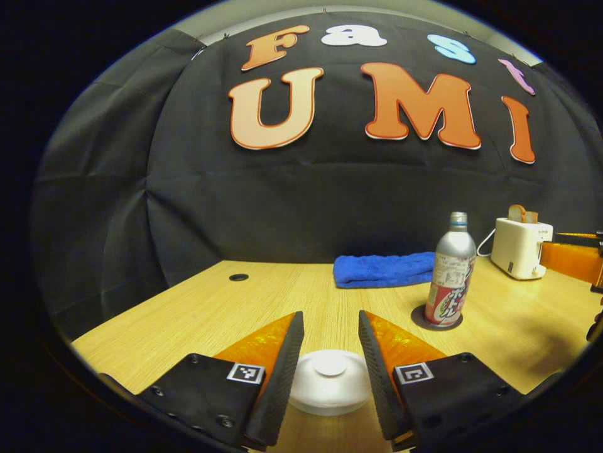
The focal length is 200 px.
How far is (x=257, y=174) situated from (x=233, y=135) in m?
0.181

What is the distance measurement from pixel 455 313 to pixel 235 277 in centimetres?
52.7

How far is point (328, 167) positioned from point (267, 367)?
53.0 centimetres

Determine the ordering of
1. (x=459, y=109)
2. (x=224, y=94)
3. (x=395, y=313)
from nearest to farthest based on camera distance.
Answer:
(x=395, y=313), (x=459, y=109), (x=224, y=94)

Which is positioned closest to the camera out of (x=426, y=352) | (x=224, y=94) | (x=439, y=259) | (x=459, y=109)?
(x=426, y=352)

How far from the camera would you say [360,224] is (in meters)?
0.554

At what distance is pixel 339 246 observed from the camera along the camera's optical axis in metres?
0.589

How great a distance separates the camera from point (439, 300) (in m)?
0.227

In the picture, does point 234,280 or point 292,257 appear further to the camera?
point 292,257

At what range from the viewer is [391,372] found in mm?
60

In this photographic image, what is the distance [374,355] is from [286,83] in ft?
2.366

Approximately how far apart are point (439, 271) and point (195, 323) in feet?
1.371

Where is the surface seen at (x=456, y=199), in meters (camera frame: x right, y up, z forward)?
(0.459, 0.099, 0.465)

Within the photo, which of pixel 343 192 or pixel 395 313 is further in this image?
pixel 343 192

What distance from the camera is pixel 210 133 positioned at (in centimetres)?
57.1

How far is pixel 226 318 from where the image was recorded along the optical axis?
32.0 centimetres

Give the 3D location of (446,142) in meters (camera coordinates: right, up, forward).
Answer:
(0.399, 0.280, 0.414)

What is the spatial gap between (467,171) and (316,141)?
0.466 metres

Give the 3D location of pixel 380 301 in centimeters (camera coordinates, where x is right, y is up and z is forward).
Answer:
(15.7, -17.3, 35.7)

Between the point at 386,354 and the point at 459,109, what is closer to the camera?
the point at 386,354

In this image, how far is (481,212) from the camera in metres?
0.431

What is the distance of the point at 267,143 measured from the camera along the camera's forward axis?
54.6 cm

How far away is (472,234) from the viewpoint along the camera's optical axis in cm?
46.6
